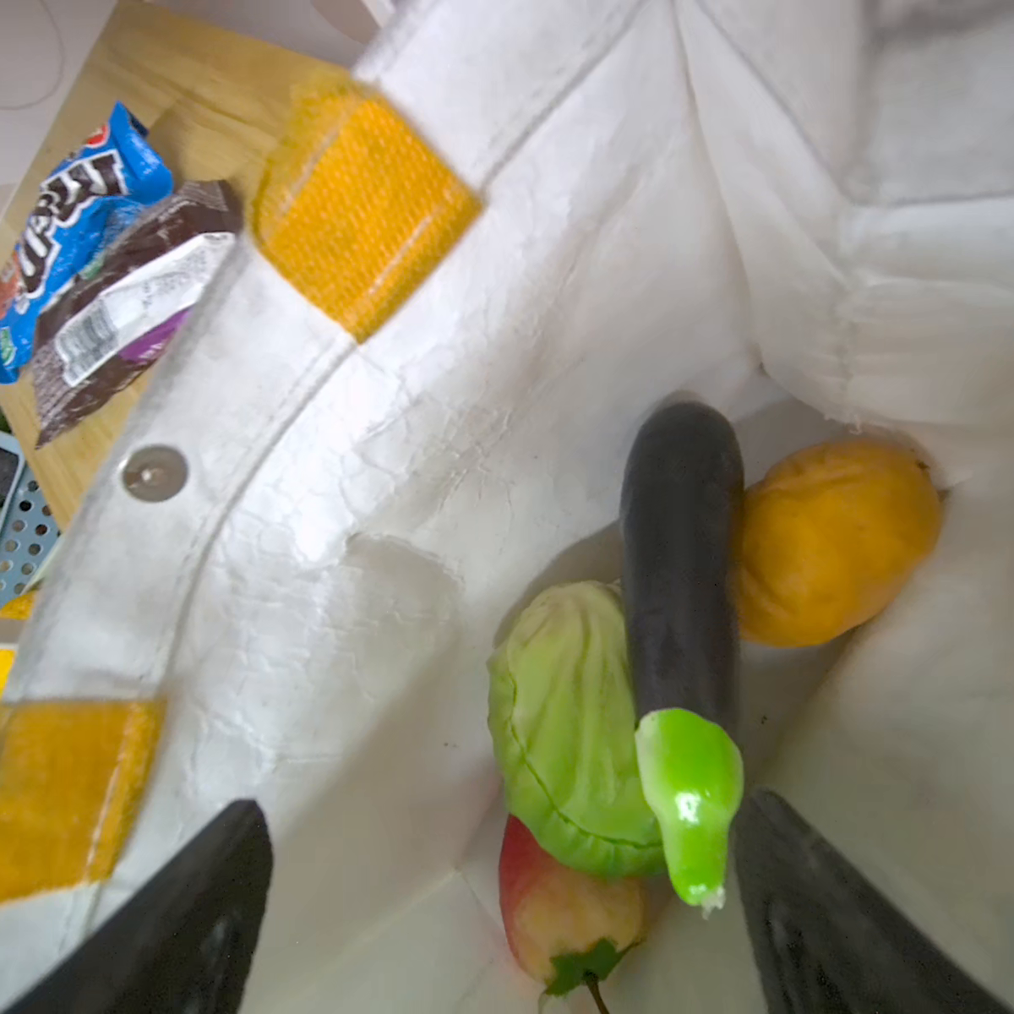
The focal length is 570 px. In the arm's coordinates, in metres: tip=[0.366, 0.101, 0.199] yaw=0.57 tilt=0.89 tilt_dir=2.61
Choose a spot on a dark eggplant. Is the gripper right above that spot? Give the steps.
Dark eggplant: pixel (681, 563)
Going straight down, the gripper lands at: (630, 768)
Gap right in the picture ≈ 0.016 m
Gap up in the picture ≈ 0.056 m
Picture right, in the arm's axes = (cos(yaw), sin(yaw)) = (cos(0.57), sin(0.57)) = (0.842, 0.540)
Picture up, in the arm's axes = (-sin(yaw), cos(yaw)) = (-0.540, 0.842)
Move = gap right × picture right + gap up × picture up = 0.016 × (0.842, 0.540) + 0.056 × (-0.540, 0.842) = (-0.017, 0.056) m
New position = tip + move = (0.366, 0.101) + (-0.017, 0.056) = (0.349, 0.157) m
Distance to move = √((-0.017)² + 0.056²) = 0.059 m
Lined up (within 0.02 m)? 0.059 ≥ 0.02, so no
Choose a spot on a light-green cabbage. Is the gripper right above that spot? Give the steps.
Light-green cabbage: pixel (558, 729)
Going straight down, the gripper lands at: (630, 768)
Gap right in the picture ≈ -0.027 m
Gap up in the picture ≈ 0.008 m
Picture right, in the arm's axes = (cos(yaw), sin(yaw)) = (cos(0.57), sin(0.57)) = (0.842, 0.540)
Picture up, in the arm's axes = (-sin(yaw), cos(yaw)) = (-0.540, 0.842)
Move = gap right × picture right + gap up × picture up = -0.027 × (0.842, 0.540) + 0.008 × (-0.540, 0.842) = (-0.027, -0.008) m
New position = tip + move = (0.366, 0.101) + (-0.027, -0.008) = (0.339, 0.093) m
Distance to move = √((-0.027)² + (-0.008)²) = 0.028 m
Lined up (within 0.02 m)? 0.028 ≥ 0.02, so no
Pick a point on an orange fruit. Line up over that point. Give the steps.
Orange fruit: pixel (836, 543)
Going straight down, the gripper lands at: (630, 768)
Gap right in the picture ≈ 0.061 m
Gap up in the picture ≈ 0.062 m
Picture right, in the arm's axes = (cos(yaw), sin(yaw)) = (cos(0.57), sin(0.57)) = (0.842, 0.540)
Picture up, in the arm's axes = (-sin(yaw), cos(yaw)) = (-0.540, 0.842)
Move = gap right × picture right + gap up × picture up = 0.061 × (0.842, 0.540) + 0.062 × (-0.540, 0.842) = (0.018, 0.085) m
New position = tip + move = (0.366, 0.101) + (0.018, 0.085) = (0.384, 0.186) m
Distance to move = √(0.018² + 0.085²) = 0.087 m
Lined up before the move (within 0.02 m)? 0.087 ≥ 0.02, so no
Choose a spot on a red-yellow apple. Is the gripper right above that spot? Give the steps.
Red-yellow apple: pixel (558, 905)
Going straight down, the gripper lands at: (630, 768)
Gap right in the picture ≈ -0.046 m
Gap up in the picture ≈ -0.052 m
Picture right, in the arm's axes = (cos(yaw), sin(yaw)) = (cos(0.57), sin(0.57)) = (0.842, 0.540)
Picture up, in the arm's axes = (-sin(yaw), cos(yaw)) = (-0.540, 0.842)
Move = gap right × picture right + gap up × picture up = -0.046 × (0.842, 0.540) + (-0.052) × (-0.540, 0.842) = (-0.011, -0.069) m
New position = tip + move = (0.366, 0.101) + (-0.011, -0.069) = (0.355, 0.032) m
Distance to move = √((-0.011)² + (-0.069)²) = 0.070 m
Lined up (within 0.02 m)? 0.070 ≥ 0.02, so no
